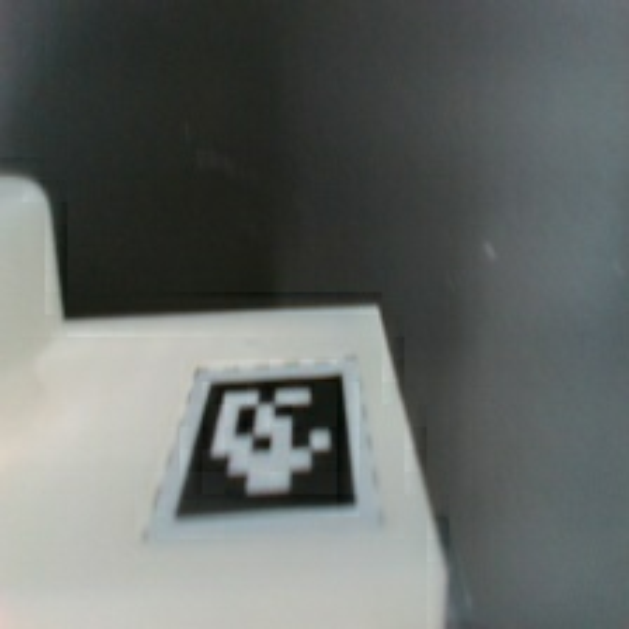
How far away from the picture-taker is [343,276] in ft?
0.377

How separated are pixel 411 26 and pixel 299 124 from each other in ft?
0.096

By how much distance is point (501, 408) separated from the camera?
0.409 ft

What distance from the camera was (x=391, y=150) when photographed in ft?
0.359

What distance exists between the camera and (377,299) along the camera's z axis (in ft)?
0.382

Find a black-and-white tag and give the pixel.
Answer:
(273, 442)

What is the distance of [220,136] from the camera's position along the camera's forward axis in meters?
0.107

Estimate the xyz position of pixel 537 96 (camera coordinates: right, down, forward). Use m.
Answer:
(0.053, -0.029, 0.108)

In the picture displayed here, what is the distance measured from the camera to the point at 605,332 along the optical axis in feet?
0.398

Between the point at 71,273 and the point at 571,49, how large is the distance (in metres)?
0.126

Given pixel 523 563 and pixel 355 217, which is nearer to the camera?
pixel 355 217

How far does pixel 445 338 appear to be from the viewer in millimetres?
120

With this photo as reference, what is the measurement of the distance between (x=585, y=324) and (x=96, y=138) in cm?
12.8

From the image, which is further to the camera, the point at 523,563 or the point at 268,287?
the point at 523,563

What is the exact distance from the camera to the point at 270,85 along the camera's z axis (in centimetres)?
10.5

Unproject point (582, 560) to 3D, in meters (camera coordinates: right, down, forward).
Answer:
(0.080, 0.043, 0.136)
